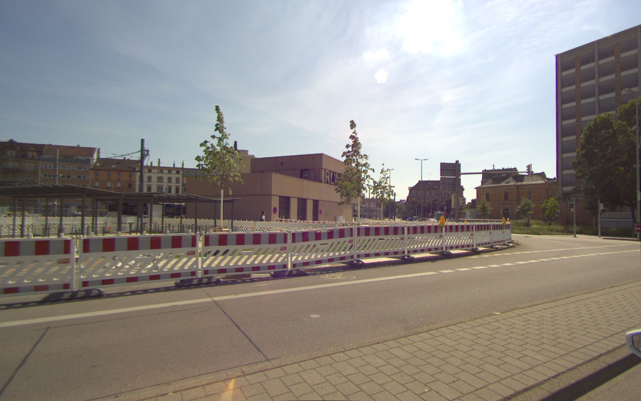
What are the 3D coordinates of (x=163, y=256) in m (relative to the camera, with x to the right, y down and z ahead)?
(-5.44, 1.76, 11.22)

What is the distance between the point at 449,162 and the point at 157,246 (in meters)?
26.6

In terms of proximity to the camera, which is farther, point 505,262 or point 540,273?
point 505,262

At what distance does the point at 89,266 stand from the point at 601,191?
59.0 metres

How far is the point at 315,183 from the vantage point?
107ft

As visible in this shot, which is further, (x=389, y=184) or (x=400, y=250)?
(x=389, y=184)

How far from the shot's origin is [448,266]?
9.06 meters

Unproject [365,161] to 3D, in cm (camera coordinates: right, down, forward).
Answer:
(207, -195, 1609)

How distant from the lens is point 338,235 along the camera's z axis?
9253 mm

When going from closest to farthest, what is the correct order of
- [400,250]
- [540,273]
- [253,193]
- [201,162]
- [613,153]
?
[540,273] → [400,250] → [201,162] → [253,193] → [613,153]

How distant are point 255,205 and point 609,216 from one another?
6346 cm

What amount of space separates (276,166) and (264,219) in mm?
14750

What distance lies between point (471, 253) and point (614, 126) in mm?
48023

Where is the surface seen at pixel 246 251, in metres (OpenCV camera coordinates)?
(-3.05, 1.83, 13.08)

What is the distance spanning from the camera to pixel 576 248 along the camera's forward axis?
14199mm

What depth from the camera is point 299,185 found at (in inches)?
1164

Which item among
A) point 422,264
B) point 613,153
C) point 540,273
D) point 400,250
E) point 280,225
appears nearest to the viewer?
point 540,273

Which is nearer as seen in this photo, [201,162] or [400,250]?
[400,250]

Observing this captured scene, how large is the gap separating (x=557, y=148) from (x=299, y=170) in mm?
69402

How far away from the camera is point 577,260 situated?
1023 cm

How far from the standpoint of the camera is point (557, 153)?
246 feet

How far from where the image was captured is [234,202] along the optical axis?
88.0ft

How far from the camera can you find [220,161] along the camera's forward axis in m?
13.2
